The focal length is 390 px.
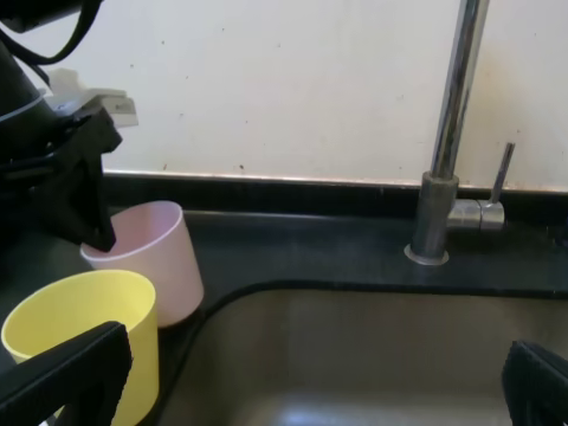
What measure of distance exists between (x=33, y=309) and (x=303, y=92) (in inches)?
13.27

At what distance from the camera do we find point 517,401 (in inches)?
3.43

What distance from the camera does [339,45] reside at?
426mm

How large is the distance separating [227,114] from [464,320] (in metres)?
0.352

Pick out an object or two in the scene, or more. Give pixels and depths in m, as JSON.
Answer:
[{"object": "chrome tap", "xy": [451, 142], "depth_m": 0.353}]

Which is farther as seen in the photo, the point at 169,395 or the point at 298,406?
the point at 298,406

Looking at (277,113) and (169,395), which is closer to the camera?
(169,395)

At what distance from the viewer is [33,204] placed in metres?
0.247

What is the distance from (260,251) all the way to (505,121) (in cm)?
32.8

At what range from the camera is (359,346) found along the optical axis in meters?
0.409

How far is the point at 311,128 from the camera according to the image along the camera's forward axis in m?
0.469

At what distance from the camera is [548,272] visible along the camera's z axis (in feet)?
1.267

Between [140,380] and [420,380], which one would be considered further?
[420,380]

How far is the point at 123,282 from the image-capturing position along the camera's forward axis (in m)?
0.264

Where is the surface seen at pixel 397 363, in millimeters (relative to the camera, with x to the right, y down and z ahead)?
(125, 166, 415)

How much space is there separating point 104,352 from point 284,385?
1.254ft

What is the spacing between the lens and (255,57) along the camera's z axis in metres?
0.441

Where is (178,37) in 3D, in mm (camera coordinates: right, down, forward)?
(-116, -195, 442)
